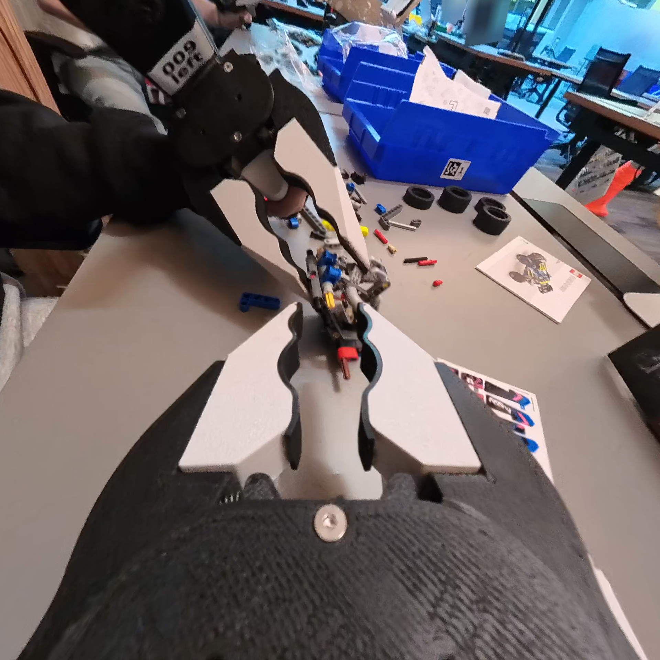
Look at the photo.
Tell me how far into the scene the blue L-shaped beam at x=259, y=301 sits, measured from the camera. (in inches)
It's about 8.8 inches away.

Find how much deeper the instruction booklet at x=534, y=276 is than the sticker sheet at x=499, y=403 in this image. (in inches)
Looks like 4.9 inches.

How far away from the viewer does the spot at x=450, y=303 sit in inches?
The spot at x=450, y=303 sits about 11.1 inches away.

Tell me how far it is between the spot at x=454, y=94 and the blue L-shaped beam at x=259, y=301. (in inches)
roughly 23.0 inches

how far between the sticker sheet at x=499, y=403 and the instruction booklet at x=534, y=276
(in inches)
I get 8.3 inches.

